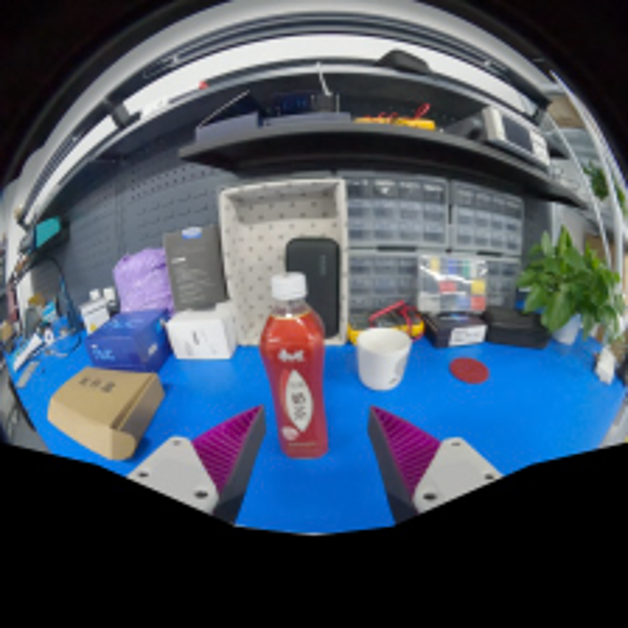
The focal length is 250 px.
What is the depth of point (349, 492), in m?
0.219
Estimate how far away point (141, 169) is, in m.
0.618
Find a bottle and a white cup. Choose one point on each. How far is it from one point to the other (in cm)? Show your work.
Bottle: pixel (292, 337), depth ≈ 20.5 cm
White cup: pixel (379, 357), depth ≈ 35.1 cm
Gap across the image ≈ 12.3 cm
Depth gap = 35.1 - 20.5 = 14.6 cm
Distance = sqrt(gap across the image^2 + depth gap^2) = sqrt(12.3^2 + 14.6^2) = 19.1 cm
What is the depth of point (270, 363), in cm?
21.5
